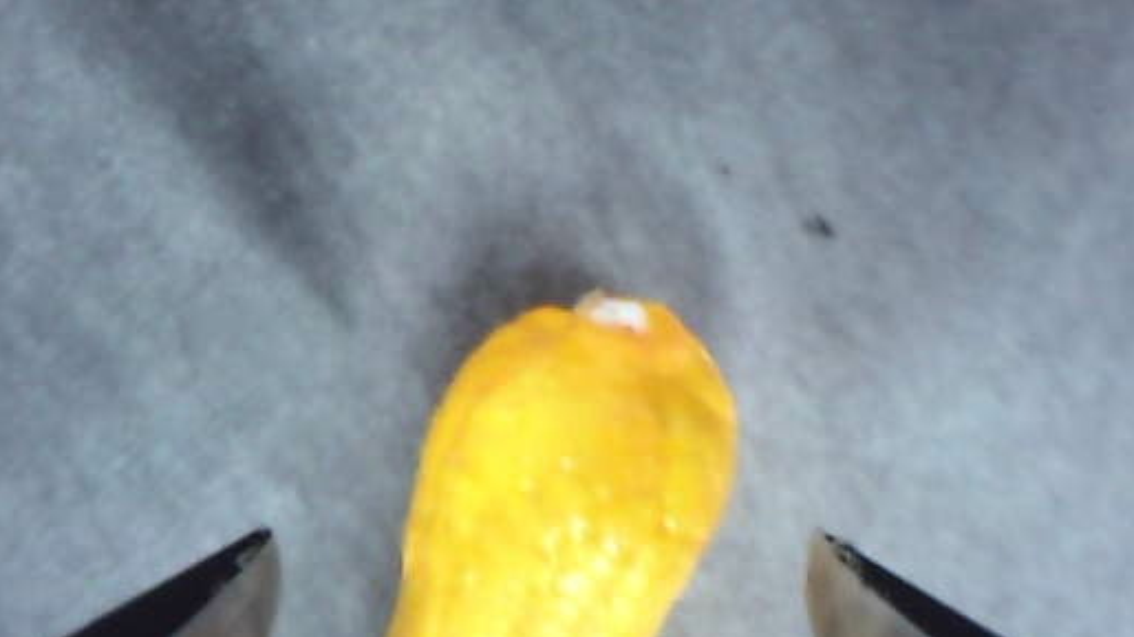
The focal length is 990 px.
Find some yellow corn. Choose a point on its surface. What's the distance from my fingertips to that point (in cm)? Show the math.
Where the fingertips would meet: pixel (559, 556), depth ≈ 13.4 cm
Yellow corn: pixel (574, 479), depth ≈ 12.6 cm
Forward = object depth - fingertip depth = 12.6 - 13.4 = -0.8 cm
Right of the fingertips ≈ 0.2 cm
Down from the fingertips ≈ -1.1 cm
Distance = sqrt(forward^2 + right^2 + down^2) = sqrt((-0.8)^2 + 0.2^2 + (-1.1)^2) = 1.4 cm
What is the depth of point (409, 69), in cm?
14.8
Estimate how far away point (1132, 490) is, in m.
0.16
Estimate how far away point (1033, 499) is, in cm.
16.3
